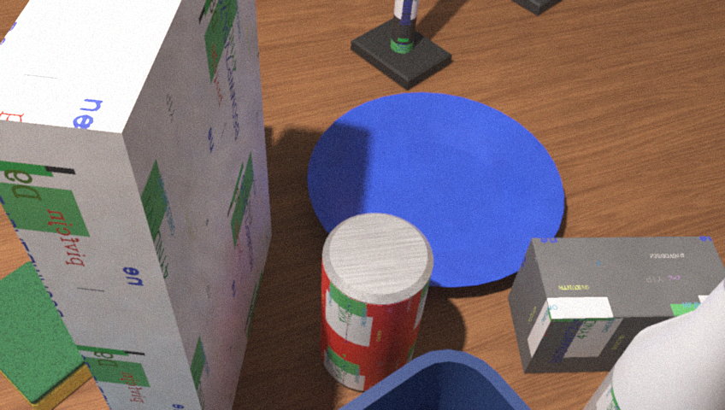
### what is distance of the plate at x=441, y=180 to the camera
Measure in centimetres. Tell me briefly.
61.6 centimeters from the camera.

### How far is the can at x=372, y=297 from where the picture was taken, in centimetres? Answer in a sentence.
The depth is 40.1 centimeters.

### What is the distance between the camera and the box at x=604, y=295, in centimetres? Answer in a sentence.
The box at x=604, y=295 sits about 46.0 centimeters away.

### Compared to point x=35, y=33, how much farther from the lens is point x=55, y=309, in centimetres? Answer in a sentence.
The gap is 24.3 centimeters.

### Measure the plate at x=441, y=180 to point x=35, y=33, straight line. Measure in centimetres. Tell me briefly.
Around 41.2 centimeters, point to point.

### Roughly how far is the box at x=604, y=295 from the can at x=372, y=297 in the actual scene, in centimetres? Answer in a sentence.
My estimate is 16.2 centimeters.

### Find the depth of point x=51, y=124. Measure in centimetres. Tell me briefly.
Around 22.2 centimeters.

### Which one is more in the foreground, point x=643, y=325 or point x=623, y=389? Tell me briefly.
Going with point x=623, y=389.

